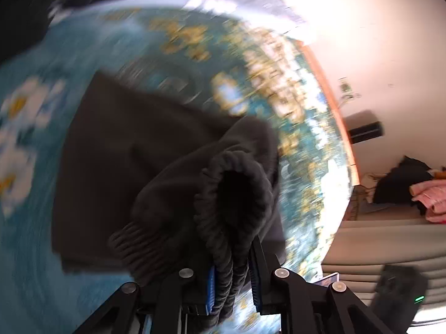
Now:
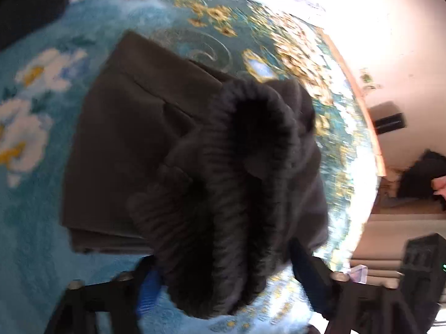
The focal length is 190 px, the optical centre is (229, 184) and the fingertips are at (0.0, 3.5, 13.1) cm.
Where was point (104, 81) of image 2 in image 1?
[79, 126]
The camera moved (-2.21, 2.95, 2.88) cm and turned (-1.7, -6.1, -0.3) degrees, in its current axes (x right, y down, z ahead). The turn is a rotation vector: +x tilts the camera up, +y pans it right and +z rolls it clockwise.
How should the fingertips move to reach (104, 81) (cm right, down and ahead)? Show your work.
Same point in image 1: (79, 126)
Lens distortion: too large to triangulate
Depth by eye ≈ 14.1 cm
Right of the camera ≈ -12.8 cm
Down from the camera ≈ -10.6 cm
Offset = (right, down, depth) − fingertips = (-12.8, -10.6, 14.1) − (0.0, 3.5, 13.1) = (-12.8, -14.1, 1.0) cm
Between the fingers? no
